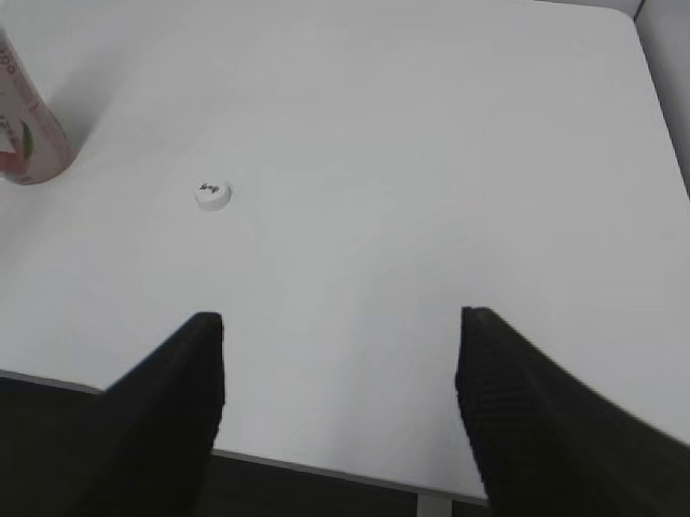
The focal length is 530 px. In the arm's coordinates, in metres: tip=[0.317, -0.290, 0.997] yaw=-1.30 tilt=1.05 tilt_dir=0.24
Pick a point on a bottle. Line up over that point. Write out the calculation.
Bottle: at (37, 153)
Spot straight below the gripper: (312, 515)
Offset right in the image ≈ -0.232 m
Offset up in the image ≈ 0.270 m
Image right, in the arm's axes = (cos(yaw), sin(yaw)) = (cos(-1.30), sin(-1.30)) = (0.267, -0.964)
Image up, in the arm's axes = (-sin(yaw), cos(yaw)) = (0.964, 0.267)
Move = offset right × image right + offset up × image up = -0.232 × (0.267, -0.964) + 0.270 × (0.964, 0.267) = (0.198, 0.296) m
Goal = tip + move = (0.317, -0.290) + (0.198, 0.296) = (0.515, 0.006) m
Distance to move = √(0.198² + 0.296²) = 0.356 m
Lined up to begin with (within 0.02 m)? 0.356 ≥ 0.02, so no
